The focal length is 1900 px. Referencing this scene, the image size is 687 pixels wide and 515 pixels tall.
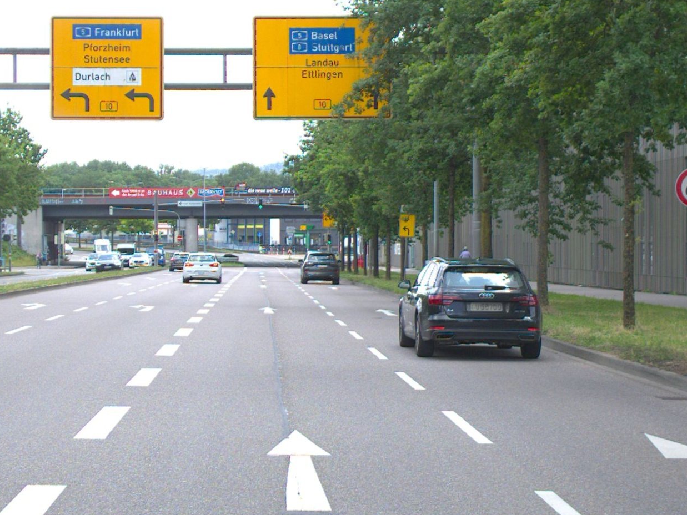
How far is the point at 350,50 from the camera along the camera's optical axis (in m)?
54.7

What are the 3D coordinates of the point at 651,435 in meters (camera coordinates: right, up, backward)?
(2.58, -1.48, -16.02)

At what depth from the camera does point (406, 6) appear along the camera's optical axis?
47.2 meters

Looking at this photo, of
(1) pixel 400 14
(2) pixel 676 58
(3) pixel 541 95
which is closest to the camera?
(2) pixel 676 58

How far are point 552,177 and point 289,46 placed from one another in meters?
11.9

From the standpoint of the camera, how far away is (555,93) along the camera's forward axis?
34335mm

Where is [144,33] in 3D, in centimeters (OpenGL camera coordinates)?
(-571, 639, -5444)

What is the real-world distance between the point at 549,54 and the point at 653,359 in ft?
30.6

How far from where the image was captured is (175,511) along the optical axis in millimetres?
10832

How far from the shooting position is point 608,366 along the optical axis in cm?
2628

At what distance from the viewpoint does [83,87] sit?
54.4 metres

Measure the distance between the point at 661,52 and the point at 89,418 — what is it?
1605 centimetres

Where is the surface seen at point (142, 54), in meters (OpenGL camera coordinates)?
(-5.77, 5.79, -54.49)

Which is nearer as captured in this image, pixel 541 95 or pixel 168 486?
pixel 168 486

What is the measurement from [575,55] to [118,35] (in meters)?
23.6

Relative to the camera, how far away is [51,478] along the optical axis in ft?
39.9

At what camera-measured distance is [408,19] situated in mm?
48477

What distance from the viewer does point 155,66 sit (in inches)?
2145

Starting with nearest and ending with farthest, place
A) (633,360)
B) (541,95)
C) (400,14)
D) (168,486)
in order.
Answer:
(168,486) < (633,360) < (541,95) < (400,14)

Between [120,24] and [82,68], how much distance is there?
65.7 inches

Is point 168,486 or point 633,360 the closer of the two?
point 168,486

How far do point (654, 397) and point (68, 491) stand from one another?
10.3 m

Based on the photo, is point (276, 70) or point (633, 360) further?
point (276, 70)
